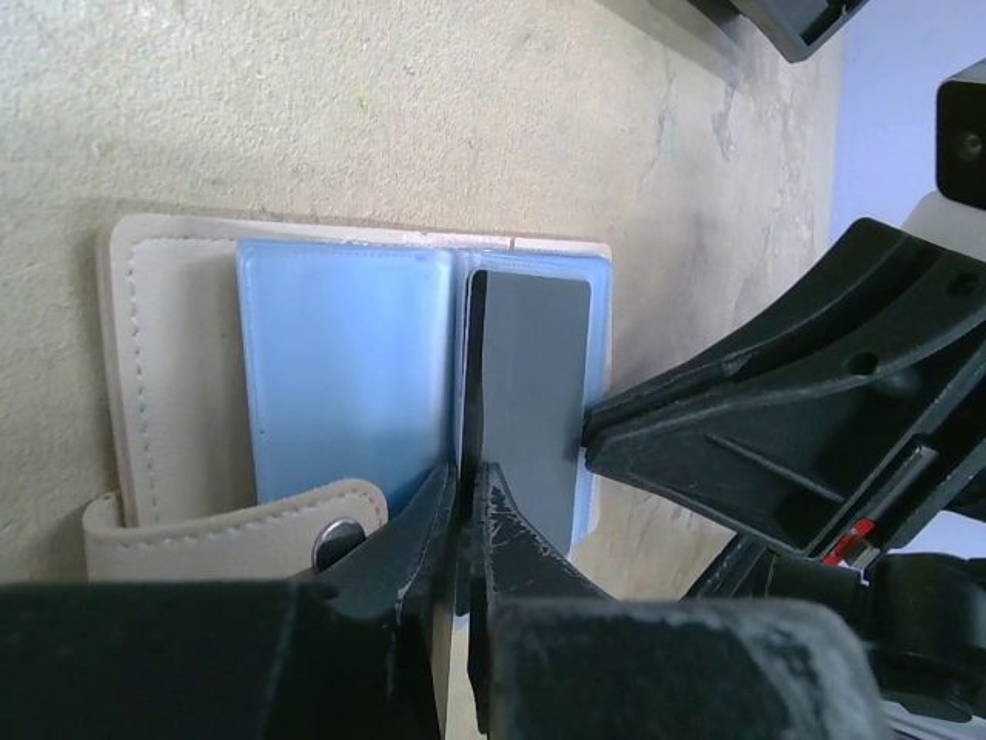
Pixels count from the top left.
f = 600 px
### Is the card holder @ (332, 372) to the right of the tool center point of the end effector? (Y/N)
N.

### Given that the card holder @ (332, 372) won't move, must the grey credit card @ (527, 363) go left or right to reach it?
left

